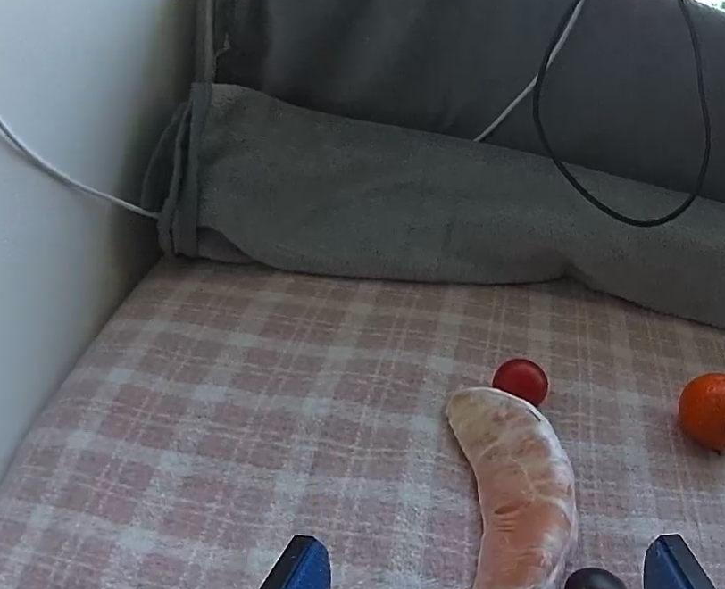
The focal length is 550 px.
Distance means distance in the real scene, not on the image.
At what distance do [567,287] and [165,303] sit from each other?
239 mm

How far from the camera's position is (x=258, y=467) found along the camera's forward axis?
20.7 centimetres

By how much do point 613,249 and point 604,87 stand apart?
0.340 ft

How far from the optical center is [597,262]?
0.994 feet

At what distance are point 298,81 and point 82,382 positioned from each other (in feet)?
0.712

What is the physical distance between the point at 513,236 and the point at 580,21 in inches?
5.55

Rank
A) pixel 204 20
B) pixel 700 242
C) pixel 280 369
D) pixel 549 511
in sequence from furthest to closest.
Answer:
pixel 204 20
pixel 700 242
pixel 280 369
pixel 549 511

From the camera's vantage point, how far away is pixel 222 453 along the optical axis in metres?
0.211

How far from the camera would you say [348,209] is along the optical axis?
0.318 metres

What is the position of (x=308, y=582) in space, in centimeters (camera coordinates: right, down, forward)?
(-1.3, 5.6, 9.9)

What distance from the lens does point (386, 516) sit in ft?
0.621

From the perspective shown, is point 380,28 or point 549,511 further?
point 380,28

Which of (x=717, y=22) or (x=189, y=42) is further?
(x=189, y=42)

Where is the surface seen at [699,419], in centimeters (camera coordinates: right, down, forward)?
(15.5, 5.4, 21.4)

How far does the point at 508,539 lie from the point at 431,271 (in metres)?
0.172

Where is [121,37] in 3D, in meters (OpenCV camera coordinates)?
(-0.137, -0.143, 0.257)

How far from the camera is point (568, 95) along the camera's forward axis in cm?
30.8

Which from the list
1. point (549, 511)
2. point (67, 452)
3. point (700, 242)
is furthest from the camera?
point (700, 242)

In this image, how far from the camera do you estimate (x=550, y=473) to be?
184 millimetres

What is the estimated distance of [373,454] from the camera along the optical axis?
21.5 cm

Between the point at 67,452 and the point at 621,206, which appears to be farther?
the point at 621,206

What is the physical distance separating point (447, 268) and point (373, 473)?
143 mm

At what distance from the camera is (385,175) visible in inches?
12.69
